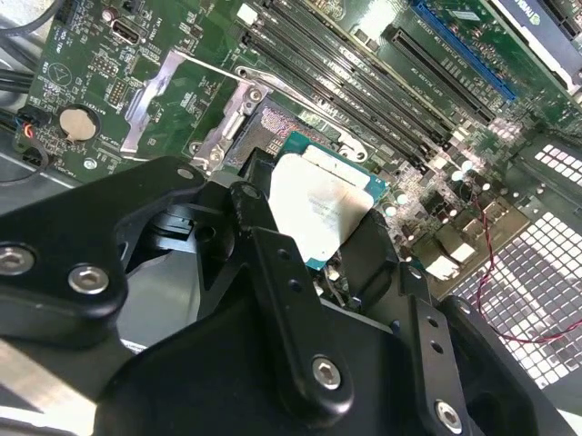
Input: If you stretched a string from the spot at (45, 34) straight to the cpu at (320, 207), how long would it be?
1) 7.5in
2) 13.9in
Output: 1
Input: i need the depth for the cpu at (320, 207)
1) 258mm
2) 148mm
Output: 2
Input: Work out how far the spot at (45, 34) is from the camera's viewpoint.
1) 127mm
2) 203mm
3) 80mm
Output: 2
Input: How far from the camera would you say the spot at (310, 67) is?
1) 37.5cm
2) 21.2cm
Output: 2
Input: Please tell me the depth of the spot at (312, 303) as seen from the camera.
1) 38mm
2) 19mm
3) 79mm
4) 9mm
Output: 3
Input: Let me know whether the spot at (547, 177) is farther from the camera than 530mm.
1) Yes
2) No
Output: 2
